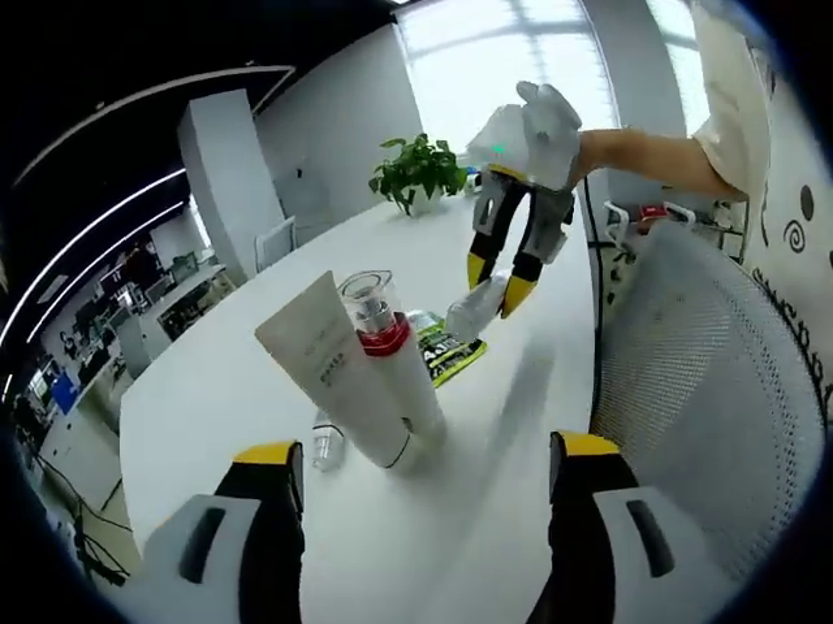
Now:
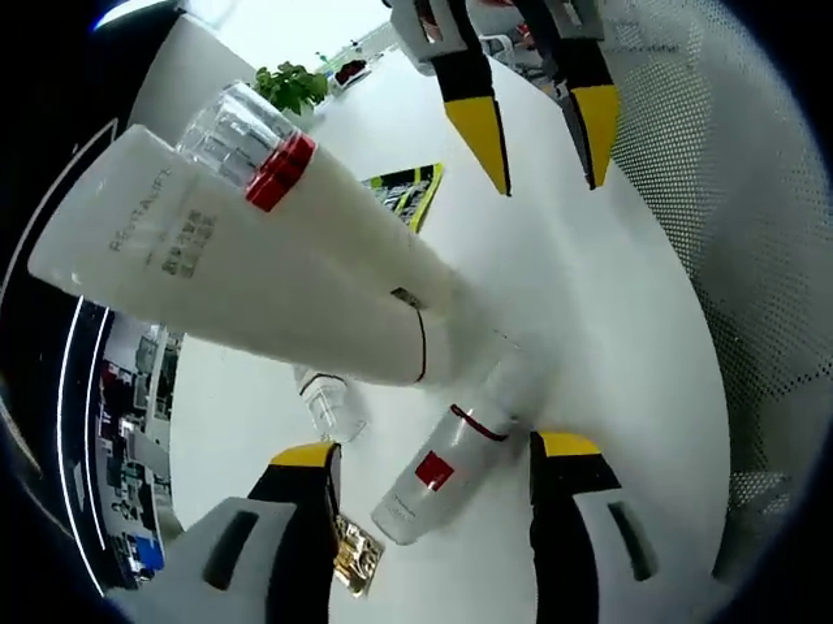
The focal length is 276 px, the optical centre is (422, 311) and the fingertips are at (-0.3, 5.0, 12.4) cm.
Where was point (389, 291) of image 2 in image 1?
[401, 417]
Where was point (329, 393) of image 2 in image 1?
[332, 439]
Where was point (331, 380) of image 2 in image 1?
[337, 432]
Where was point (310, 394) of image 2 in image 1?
[320, 432]
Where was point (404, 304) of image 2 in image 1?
[404, 426]
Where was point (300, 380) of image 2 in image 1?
[318, 420]
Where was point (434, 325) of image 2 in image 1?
[413, 445]
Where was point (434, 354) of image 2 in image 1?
[404, 458]
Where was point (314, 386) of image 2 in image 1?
[325, 430]
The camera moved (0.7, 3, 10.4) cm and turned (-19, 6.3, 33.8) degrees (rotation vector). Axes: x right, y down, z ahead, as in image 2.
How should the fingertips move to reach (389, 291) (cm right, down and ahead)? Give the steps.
Match in image 1: (401, 417)
Lens distortion: too large to triangulate
Depth ≈ 13.4 cm
Right of the camera = (x - centre x) · depth / focal length = (389 - 422) · 13.4 / 276 = -1.6 cm
Down from the camera = (y - centre y) · depth / focal length = (291 - 311) · 13.4 / 276 = -1.0 cm
Offset = (right, down, depth) - fingertips = (-1.6, -1.0, 13.4) - (-0.3, 5.0, 12.4) = (-1.3, -6.0, 1.0) cm
Would the fingertips close on that exact spot? no
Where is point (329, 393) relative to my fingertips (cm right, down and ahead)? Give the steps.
Match in image 1: (332, 439)
Lens distortion: too large to triangulate
Depth ≈ 17.2 cm
Right of the camera ≈ -6.2 cm
Down from the camera ≈ 5.5 cm
Offset = (right, down, depth) - fingertips = (-6.2, 5.5, 17.2) - (-0.3, 5.0, 12.4) = (-5.9, 0.5, 4.8) cm
Would the fingertips close on that exact spot? no
